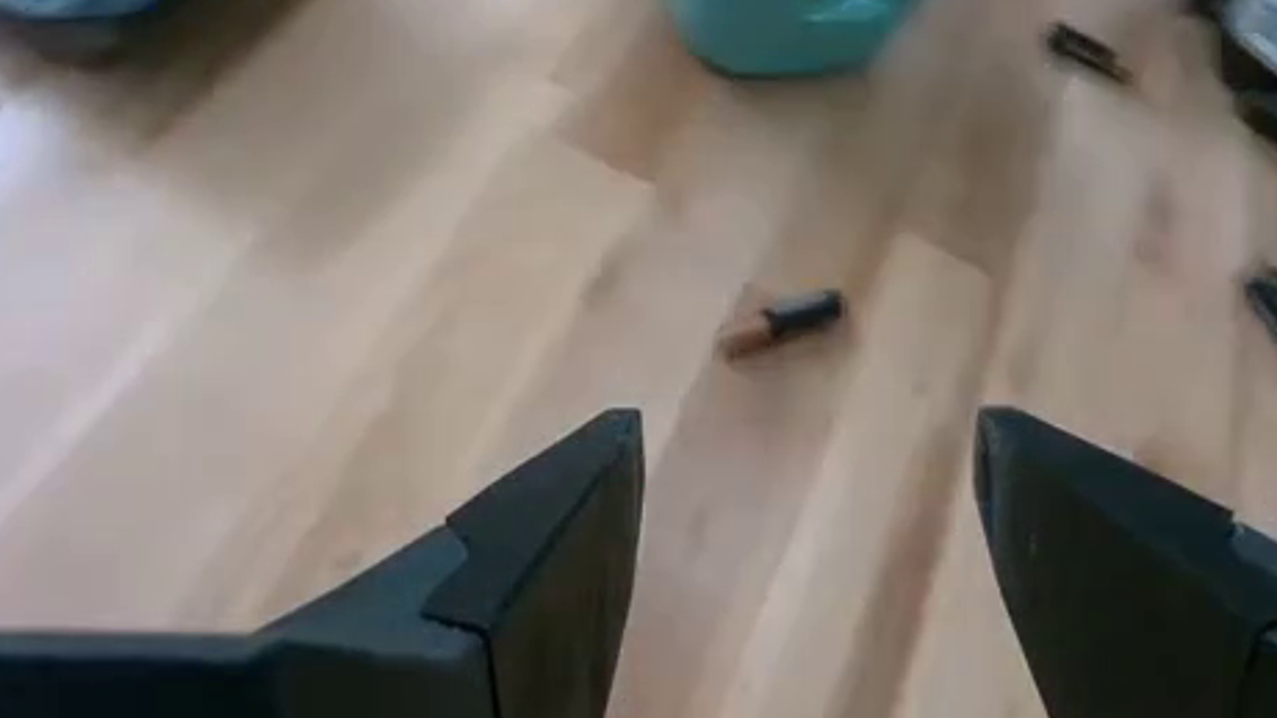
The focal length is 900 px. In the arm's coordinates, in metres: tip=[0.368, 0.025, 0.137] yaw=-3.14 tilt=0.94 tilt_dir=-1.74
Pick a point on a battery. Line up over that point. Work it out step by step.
Battery: at (788, 317)
Going straight down, the gripper lands at: (653, 674)
Offset right in the image ≈ 0.035 m
Offset up in the image ≈ 0.106 m
Image right, in the arm's axes = (cos(yaw), sin(yaw)) = (cos(-3.14), sin(-3.14)) = (-1.000, -0.002)
Image up, in the arm's axes = (-sin(yaw), cos(yaw)) = (0.002, -1.000)
Move = offset right * image right + offset up * image up = 0.035 * (-1.000, -0.002) + 0.106 * (0.002, -1.000) = (-0.035, -0.106) m
New position = tip + move = (0.368, 0.025) + (-0.035, -0.106) = (0.333, -0.081) m
Length of the move = sqrt((-0.035)^2 + (-0.106)^2) = 0.112 m
Lined up before moving (within 0.02 m)? 0.112 >= 0.02, so no
